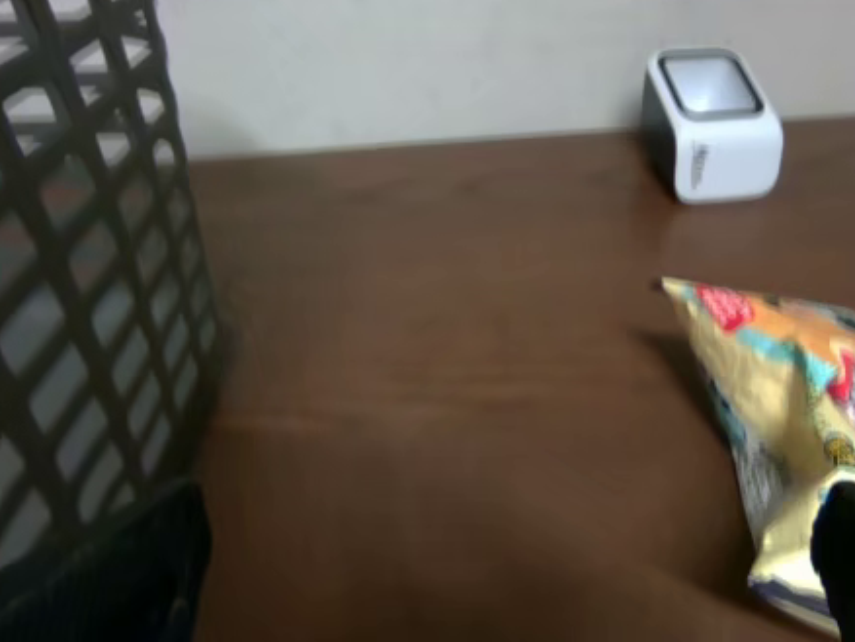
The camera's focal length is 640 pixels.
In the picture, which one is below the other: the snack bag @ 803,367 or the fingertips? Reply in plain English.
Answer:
In the picture, the fingertips are below the snack bag @ 803,367.
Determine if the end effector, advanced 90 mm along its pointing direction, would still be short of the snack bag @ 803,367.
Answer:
Yes
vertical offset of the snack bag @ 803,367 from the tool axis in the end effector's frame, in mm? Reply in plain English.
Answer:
It's 73 mm down in the gripper's frame.
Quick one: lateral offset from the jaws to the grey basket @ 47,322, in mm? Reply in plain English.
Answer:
129 mm left, approximately.
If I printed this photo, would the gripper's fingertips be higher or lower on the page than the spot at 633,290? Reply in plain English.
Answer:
In the photo, the gripper's fingertips appear lower than the spot at 633,290.
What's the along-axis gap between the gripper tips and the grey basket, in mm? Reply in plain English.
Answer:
Approx. 85 mm.
